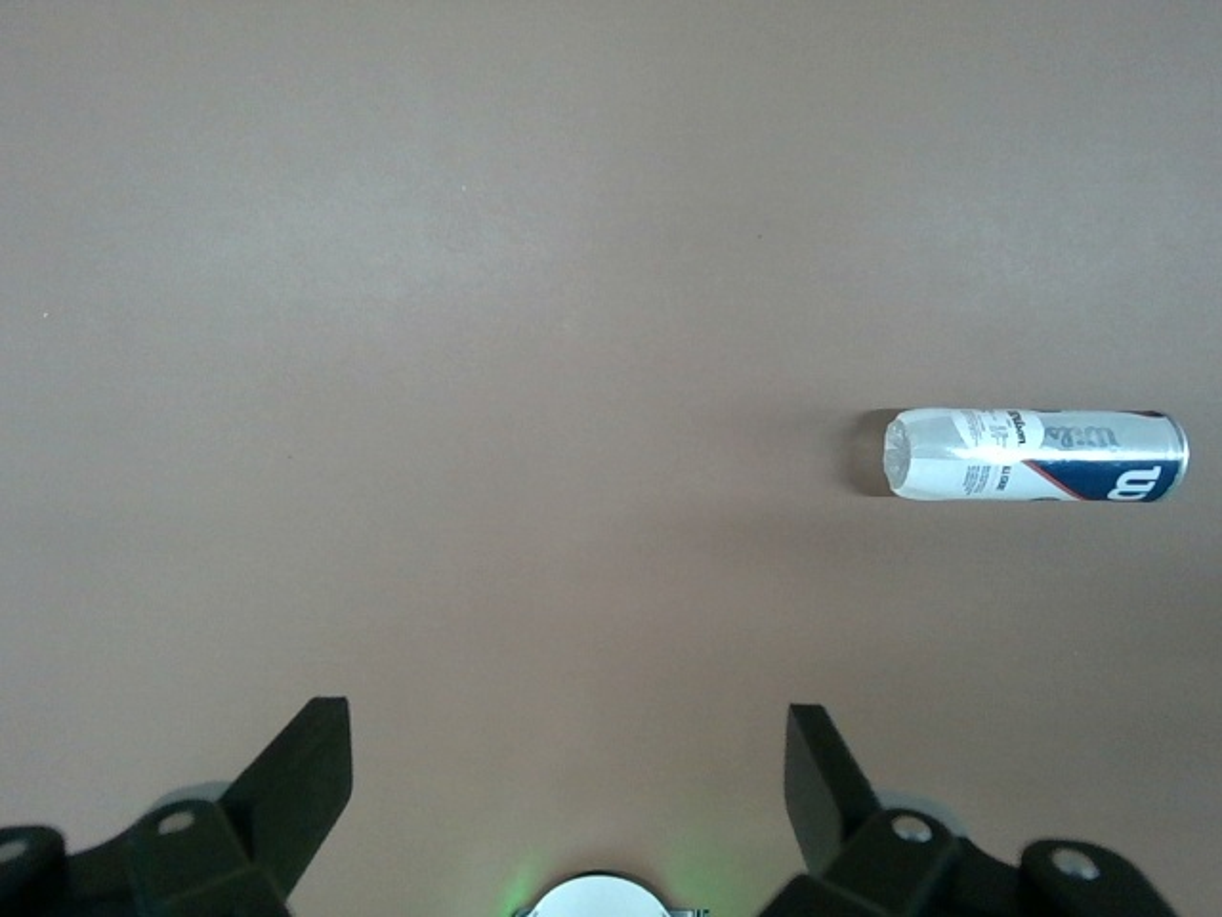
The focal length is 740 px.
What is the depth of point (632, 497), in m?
0.65
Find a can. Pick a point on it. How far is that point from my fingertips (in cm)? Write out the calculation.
Where the fingertips would meet: pixel (570, 746), depth ≈ 16.4 cm
Can: pixel (944, 453), depth ≈ 57.1 cm
Forward = object depth − fingertip depth = 57.1 − 16.4 = 40.7 cm
Right of the fingertips ≈ 26.4 cm
Down from the fingertips ≈ -7.2 cm
Distance = √(forward² + right² + down²) = √(40.7² + 26.4² + (-7.2)²) = 49.0 cm
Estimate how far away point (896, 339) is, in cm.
62.3
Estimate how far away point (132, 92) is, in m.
0.58
